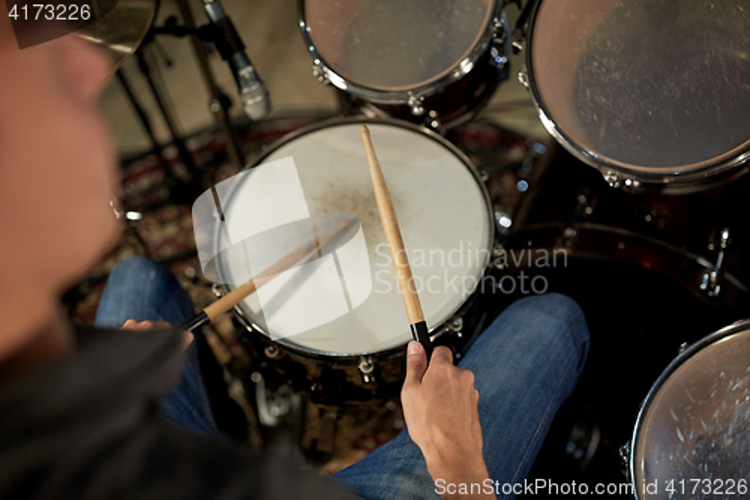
Relative to the camera, the snare drum at pixel x=426, y=234 sits at a depth of 31.4 inches.
The snare drum at pixel x=426, y=234 measures 14.2 inches across.
